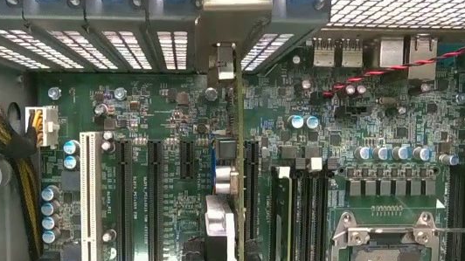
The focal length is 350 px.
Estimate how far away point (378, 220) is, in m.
0.232
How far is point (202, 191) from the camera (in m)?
0.226
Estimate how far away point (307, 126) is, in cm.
22.7
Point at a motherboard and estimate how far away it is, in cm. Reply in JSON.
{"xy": [350, 161], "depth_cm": 23.0}
